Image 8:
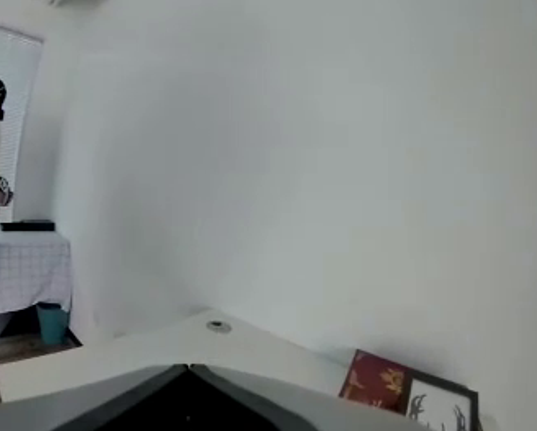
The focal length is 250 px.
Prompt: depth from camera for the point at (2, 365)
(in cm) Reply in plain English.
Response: In this image, the depth of the point at (2, 365) is roughly 20.2cm.

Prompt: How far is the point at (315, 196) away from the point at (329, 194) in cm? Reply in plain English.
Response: As the crow flies, the point at (315, 196) to the point at (329, 194) is 3.6cm.

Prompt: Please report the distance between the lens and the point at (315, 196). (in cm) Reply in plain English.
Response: The point at (315, 196) has a depth from the camera of 62.4cm.

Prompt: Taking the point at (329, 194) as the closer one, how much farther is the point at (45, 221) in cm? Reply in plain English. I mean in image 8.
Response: Relative to the point at (329, 194), the point at (45, 221) is further back by 80.7cm.

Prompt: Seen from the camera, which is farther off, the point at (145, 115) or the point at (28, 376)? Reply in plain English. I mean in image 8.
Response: Of the point at (145, 115) and the point at (28, 376), the camera is farther from the point at (145, 115).

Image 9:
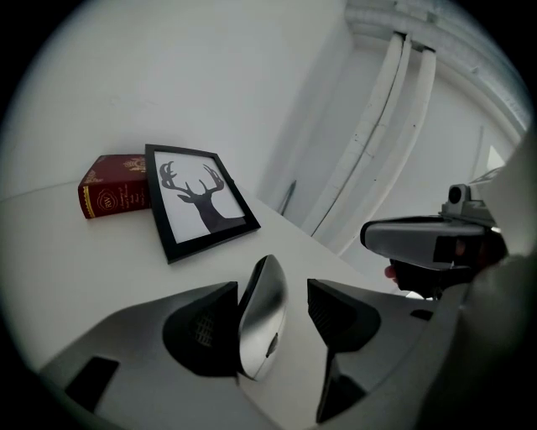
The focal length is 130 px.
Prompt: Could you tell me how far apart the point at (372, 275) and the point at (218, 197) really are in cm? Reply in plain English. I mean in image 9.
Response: The actual distance between the point at (372, 275) and the point at (218, 197) is close to 76.7cm.

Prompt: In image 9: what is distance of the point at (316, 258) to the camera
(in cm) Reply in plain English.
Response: The depth of the point at (316, 258) is 22.8cm.

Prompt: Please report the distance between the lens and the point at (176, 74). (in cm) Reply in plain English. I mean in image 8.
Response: From the lens, the point at (176, 74) is about 88.8cm away.

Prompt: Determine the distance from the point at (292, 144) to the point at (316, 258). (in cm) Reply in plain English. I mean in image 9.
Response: From the point at (292, 144) to the point at (316, 258) it is 60.2cm.

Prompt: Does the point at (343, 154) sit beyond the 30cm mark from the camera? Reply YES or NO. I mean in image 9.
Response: YES

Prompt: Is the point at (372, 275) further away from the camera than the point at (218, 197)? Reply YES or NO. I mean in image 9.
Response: YES

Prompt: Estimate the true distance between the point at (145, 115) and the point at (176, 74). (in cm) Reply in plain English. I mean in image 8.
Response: The point at (145, 115) and the point at (176, 74) sit about 22.6cm from each other.

